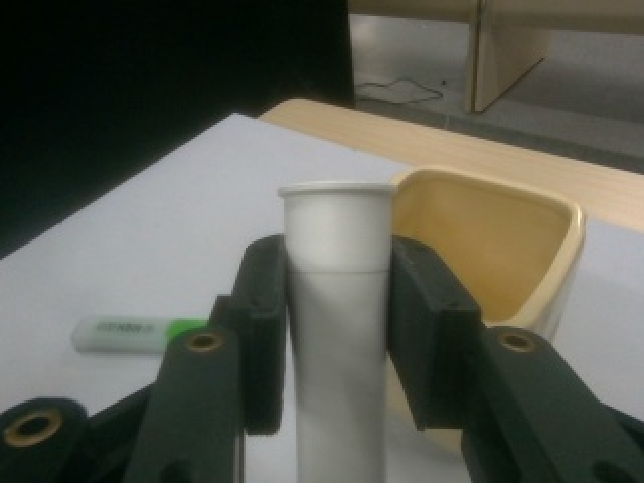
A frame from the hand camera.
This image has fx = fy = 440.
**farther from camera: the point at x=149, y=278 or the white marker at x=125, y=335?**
the point at x=149, y=278

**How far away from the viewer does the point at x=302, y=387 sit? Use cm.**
roughly 8.2 cm

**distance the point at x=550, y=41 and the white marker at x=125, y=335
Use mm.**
roughly 2388 mm

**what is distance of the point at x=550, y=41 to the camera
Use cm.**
roughly 210.0 cm

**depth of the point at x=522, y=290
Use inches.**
roughly 9.0 in

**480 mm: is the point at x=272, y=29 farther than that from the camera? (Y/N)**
Y

